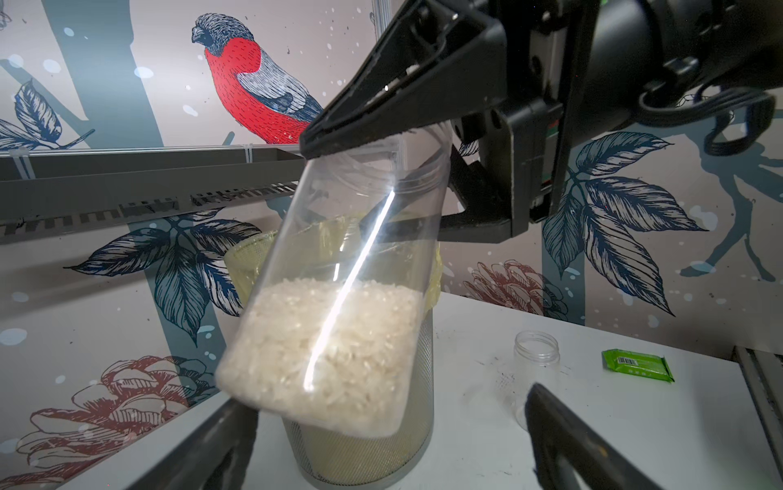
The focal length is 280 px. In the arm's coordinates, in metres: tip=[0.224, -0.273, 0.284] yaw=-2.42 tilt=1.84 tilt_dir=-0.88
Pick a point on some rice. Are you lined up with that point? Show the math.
Rice: at (352, 400)
Where the gripper would land if it went straight down: (389, 395)
Error right in the image: about -0.008 m
Error up in the image: about -0.020 m
Image right, in the arm's axes = (cos(yaw), sin(yaw)) = (cos(-2.42), sin(-2.42)) = (-0.751, -0.661)
Image up, in the arm's axes = (-sin(yaw), cos(yaw)) = (0.661, -0.751)
Move = error right * image right + error up * image up = -0.008 * (-0.751, -0.661) + (-0.020) * (0.661, -0.751) = (-0.007, 0.020) m
Target = tip + move = (0.224, -0.273) + (-0.007, 0.020) = (0.217, -0.253) m
Distance to move = sqrt((-0.007)^2 + 0.020^2) = 0.021 m
Lined up (within 0.02 m)? 0.021 >= 0.02, so no
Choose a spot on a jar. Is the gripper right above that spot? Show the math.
Jar: at (536, 351)
Where the gripper would land if it went straight down: (389, 395)
Error right in the image: about 0.170 m
Error up in the image: about 0.237 m
Image right, in the arm's axes = (cos(yaw), sin(yaw)) = (cos(-2.42), sin(-2.42)) = (-0.751, -0.661)
Image up, in the arm's axes = (-sin(yaw), cos(yaw)) = (0.661, -0.751)
Move = error right * image right + error up * image up = 0.170 * (-0.751, -0.661) + 0.237 * (0.661, -0.751) = (0.029, -0.290) m
Target = tip + move = (0.224, -0.273) + (0.029, -0.290) = (0.253, -0.563) m
Distance to move = sqrt(0.029^2 + (-0.290)^2) = 0.291 m
Lined up (within 0.02 m)? 0.291 >= 0.02, so no
